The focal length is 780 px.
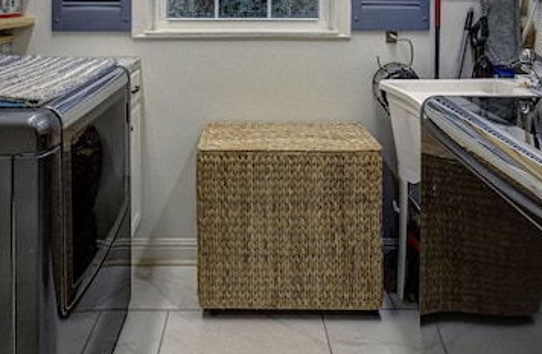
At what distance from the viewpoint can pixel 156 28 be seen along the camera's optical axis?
367cm

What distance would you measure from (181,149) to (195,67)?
393mm

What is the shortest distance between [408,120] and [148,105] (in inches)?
54.5

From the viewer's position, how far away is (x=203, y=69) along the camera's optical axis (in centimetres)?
364

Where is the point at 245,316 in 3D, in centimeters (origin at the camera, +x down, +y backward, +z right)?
(56, -312, -10)

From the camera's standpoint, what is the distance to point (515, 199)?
50.6 inches

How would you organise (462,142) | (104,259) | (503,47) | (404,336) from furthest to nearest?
(503,47), (404,336), (104,259), (462,142)

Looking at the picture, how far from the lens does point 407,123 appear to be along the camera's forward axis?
2.84 meters

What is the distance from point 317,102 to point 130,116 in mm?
987

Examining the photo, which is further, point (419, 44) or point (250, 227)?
point (419, 44)

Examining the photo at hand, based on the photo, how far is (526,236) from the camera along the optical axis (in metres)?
1.25

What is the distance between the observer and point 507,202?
4.40 ft

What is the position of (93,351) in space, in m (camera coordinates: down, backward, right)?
(0.51, -2.28, -0.52)

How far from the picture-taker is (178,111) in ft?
12.0

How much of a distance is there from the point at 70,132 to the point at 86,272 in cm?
42

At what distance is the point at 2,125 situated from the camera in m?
1.63

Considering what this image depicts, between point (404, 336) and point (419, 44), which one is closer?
point (404, 336)

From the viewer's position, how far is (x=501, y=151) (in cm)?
138

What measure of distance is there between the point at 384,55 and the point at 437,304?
1.91 m

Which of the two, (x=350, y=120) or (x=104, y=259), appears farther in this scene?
(x=350, y=120)

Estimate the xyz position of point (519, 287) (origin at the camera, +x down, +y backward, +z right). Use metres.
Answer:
(0.18, -1.28, 0.41)

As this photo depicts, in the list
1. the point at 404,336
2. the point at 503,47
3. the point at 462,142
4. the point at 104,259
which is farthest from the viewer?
the point at 503,47

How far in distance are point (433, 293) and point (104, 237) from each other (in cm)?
102
